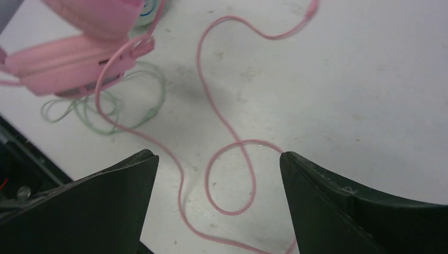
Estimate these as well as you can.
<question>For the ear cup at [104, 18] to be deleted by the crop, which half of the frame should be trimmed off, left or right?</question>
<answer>Left.</answer>
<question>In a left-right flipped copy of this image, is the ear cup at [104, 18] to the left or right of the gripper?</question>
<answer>Right.</answer>
